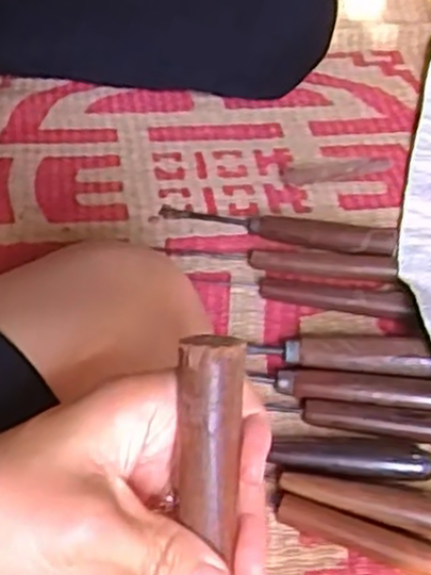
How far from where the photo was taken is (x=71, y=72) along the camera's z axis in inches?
28.13

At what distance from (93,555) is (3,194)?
41.5cm

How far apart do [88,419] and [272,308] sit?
28.6 centimetres

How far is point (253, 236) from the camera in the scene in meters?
0.574

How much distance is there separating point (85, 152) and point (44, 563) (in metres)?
0.453

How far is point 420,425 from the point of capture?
0.451 meters

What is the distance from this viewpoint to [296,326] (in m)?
0.530

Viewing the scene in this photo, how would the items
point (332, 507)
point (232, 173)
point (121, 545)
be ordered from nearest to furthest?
point (121, 545), point (332, 507), point (232, 173)

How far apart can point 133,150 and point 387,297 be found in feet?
0.835

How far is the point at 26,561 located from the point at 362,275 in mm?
352

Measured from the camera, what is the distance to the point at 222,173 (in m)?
0.628

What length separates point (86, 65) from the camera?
0.708 metres

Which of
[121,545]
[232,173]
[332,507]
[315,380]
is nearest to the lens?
[121,545]

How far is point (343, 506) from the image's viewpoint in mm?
420

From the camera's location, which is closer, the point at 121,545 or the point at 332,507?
the point at 121,545

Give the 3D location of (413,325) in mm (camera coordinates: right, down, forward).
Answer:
(131, 25, 514)

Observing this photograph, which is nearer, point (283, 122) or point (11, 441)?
point (11, 441)

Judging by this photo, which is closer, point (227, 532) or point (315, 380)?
point (227, 532)

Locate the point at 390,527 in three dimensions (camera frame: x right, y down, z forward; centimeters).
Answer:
(9.3, 12.7, 41.3)

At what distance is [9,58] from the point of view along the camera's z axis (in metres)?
0.708

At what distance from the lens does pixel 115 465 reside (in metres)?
0.263

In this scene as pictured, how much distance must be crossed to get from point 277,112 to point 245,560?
0.483 m

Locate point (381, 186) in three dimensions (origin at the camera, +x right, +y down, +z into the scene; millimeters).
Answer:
(131, -80, 613)
